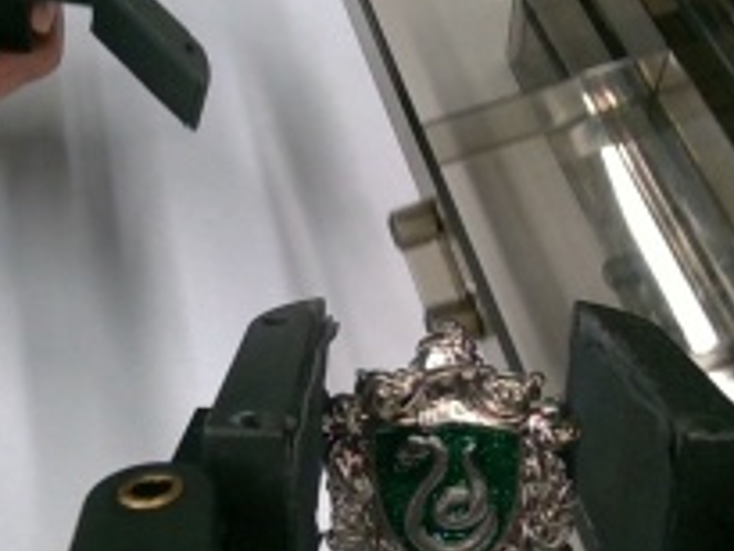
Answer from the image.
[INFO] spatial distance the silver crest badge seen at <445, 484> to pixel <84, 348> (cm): 21.1
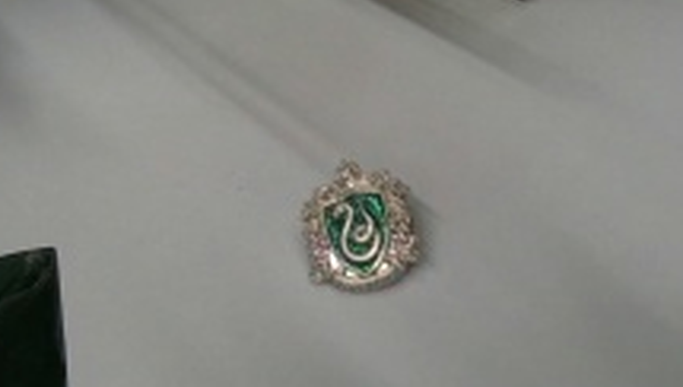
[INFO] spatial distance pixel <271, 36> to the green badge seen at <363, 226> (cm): 10.9
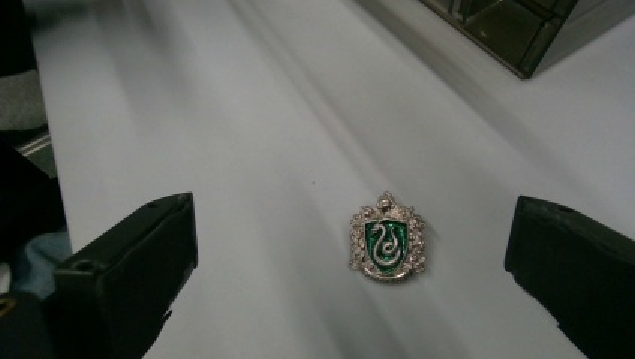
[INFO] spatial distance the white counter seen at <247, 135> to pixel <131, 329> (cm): 14.1
